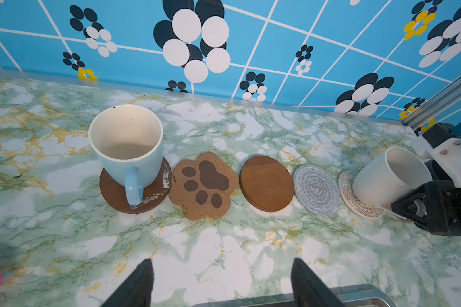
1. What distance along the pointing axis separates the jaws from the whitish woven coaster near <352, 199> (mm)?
The remaining forward travel before the fingers are even with the whitish woven coaster near <352, 199> is 264mm.
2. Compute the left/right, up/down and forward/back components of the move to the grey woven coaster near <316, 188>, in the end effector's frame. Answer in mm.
In the end effector's own frame, reaching the grey woven coaster near <316, 188> takes a move of 202mm to the right, 143mm down and 270mm forward.
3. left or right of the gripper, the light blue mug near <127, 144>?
The lateral correction needed for the light blue mug near <127, 144> is to the left.
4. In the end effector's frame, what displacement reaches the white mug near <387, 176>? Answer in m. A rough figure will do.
The fingertips will meet the white mug near <387, 176> after a gripper-frame move of 0.29m to the right, 0.09m down and 0.22m forward.
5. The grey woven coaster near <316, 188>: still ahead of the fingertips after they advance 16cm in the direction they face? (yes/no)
Yes.
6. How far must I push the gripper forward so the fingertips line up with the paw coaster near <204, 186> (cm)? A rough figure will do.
The fingertips would draw level with the paw coaster near <204, 186> after a forward move of 23cm.
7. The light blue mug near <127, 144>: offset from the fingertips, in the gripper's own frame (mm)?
Using the gripper's own axes, the move from the fingertips to the light blue mug near <127, 144> is 140mm to the left, 26mm down and 212mm forward.
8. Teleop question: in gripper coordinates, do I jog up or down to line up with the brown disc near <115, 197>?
In gripper coordinates, the vertical direction toward the brown disc near <115, 197> is down.
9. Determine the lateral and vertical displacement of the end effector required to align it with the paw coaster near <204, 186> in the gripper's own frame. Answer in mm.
To line the gripper up with the paw coaster near <204, 186> in its own frame, it should move 26mm to the left and 111mm down.
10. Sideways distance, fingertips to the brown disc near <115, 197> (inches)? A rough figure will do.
The lateral shift required before the jaws line up with the brown disc near <115, 197> is 6in to the left.
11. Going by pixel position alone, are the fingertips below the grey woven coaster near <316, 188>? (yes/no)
Yes.
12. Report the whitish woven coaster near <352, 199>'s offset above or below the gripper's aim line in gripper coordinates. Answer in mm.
In the gripper frame, the vertical correction needed to align with the whitish woven coaster near <352, 199> is 166mm down.
